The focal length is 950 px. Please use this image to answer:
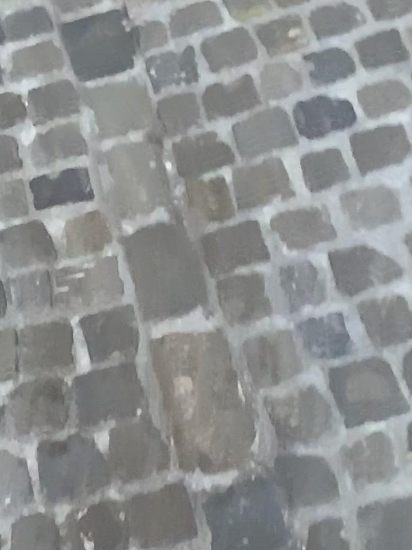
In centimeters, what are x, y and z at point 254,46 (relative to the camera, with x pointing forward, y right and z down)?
(175, 9, -40)

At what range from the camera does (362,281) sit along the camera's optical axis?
56.1 inches

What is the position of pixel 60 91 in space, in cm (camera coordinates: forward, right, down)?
(175, -26, -33)

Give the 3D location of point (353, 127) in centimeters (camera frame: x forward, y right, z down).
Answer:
(160, 24, -24)

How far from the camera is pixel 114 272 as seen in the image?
1.49 meters

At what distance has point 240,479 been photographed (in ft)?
4.17

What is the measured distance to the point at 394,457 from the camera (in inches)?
49.5

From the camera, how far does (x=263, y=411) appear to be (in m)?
1.32

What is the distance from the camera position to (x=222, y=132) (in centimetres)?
164

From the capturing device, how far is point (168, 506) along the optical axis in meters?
1.26

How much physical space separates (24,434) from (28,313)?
0.21 m

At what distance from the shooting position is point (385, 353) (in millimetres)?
1348

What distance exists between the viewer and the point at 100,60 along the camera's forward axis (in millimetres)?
1791
